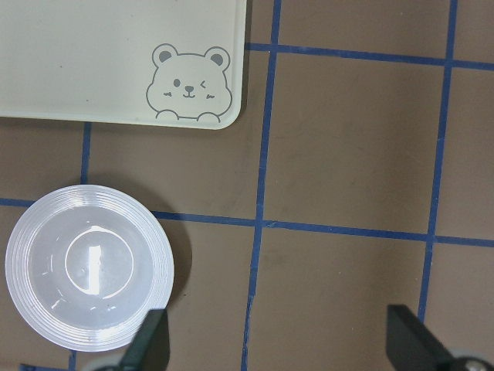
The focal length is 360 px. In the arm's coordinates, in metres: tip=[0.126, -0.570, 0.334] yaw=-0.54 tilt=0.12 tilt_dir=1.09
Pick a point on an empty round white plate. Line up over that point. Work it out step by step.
Empty round white plate: at (87, 277)
Spot straight below the gripper: (260, 229)
Gap right in the image ≈ -0.242 m
Gap up in the image ≈ -0.061 m
Image right, in the arm's axes = (cos(yaw), sin(yaw)) = (cos(-0.54), sin(-0.54)) = (0.858, -0.514)
Image up, in the arm's axes = (-sin(yaw), cos(yaw)) = (0.514, 0.858)
Move = gap right × image right + gap up × image up = -0.242 × (0.858, -0.514) + (-0.061) × (0.514, 0.858) = (-0.239, 0.072) m
New position = tip + move = (0.126, -0.570) + (-0.239, 0.072) = (-0.113, -0.498) m
Length of the move = √((-0.239)² + 0.072²) = 0.250 m
Lined up before moving (within 0.02 m)? 0.250 ≥ 0.02, so no
